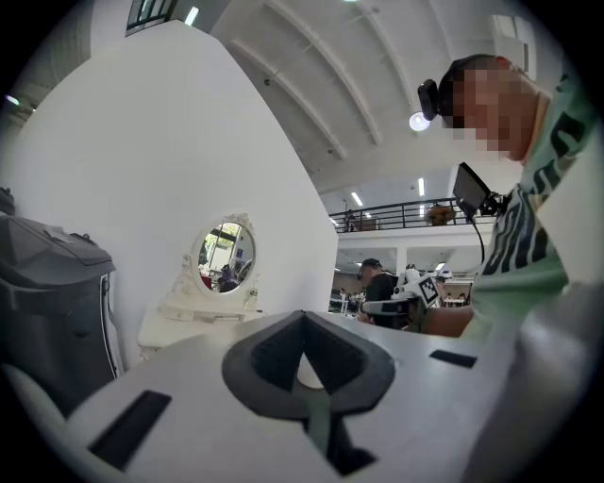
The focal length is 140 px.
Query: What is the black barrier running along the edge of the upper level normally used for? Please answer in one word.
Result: Safety
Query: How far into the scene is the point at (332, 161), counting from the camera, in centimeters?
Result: 538 centimetres
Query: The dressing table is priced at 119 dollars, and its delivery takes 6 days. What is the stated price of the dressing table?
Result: 119 dollars
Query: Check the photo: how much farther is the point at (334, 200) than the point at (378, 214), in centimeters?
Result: 191 centimetres
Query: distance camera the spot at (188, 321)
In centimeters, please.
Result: 69 centimetres
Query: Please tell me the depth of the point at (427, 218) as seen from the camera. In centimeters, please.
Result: 322 centimetres
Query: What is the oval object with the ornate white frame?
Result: It is a mirror.
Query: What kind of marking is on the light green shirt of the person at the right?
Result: Large dark lettering
